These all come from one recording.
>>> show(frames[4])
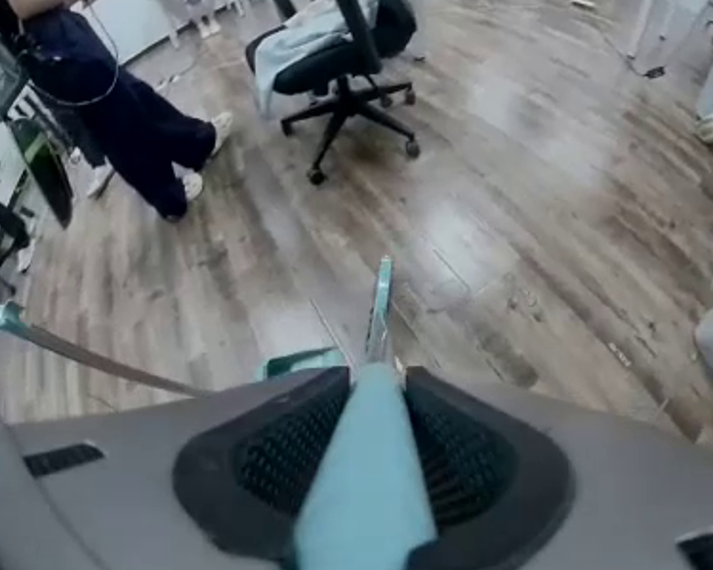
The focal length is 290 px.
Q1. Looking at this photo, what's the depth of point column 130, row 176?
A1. I'd estimate 963 millimetres.

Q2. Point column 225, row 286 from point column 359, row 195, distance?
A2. 579 millimetres

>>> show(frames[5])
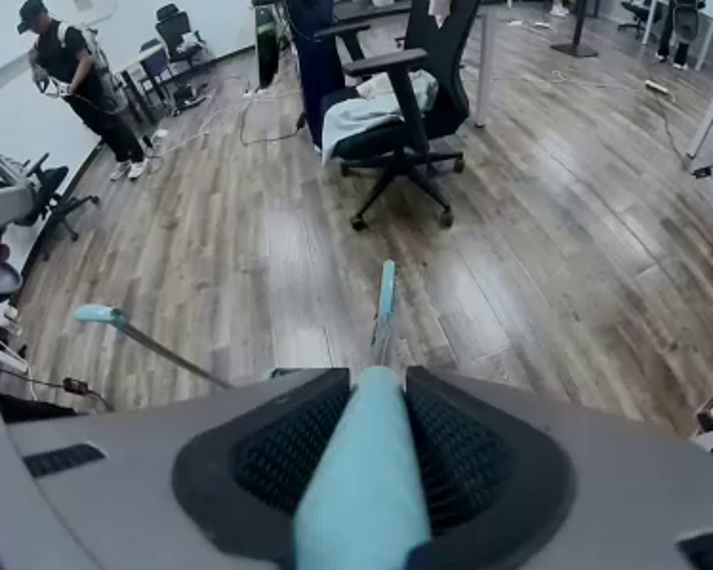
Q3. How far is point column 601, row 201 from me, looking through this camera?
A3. Close to 1065 millimetres.

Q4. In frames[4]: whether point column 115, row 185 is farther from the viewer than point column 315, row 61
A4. yes

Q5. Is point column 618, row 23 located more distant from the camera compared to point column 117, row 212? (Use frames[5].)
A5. yes

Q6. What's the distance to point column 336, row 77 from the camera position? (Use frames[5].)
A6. Its depth is about 1243 millimetres.

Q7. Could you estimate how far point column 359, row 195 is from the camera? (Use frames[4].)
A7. It's 1013 millimetres away.

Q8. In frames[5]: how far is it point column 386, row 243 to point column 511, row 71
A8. roughly 2115 millimetres

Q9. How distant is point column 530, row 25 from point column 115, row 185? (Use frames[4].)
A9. They're about 3052 millimetres apart.

